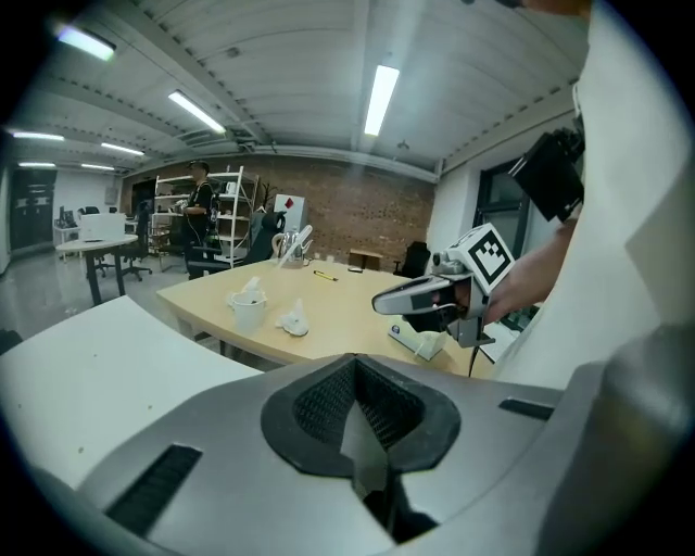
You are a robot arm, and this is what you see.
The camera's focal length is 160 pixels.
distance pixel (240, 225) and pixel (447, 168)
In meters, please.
roughly 4.307 meters
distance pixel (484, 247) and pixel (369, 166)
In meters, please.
roughly 3.592 meters
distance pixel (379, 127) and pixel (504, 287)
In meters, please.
roughly 2.437 meters
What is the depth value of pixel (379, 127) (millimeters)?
1665 millimeters from the camera.
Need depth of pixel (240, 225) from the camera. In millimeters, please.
Looks like 3060 millimeters.
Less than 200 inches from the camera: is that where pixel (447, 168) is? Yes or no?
yes
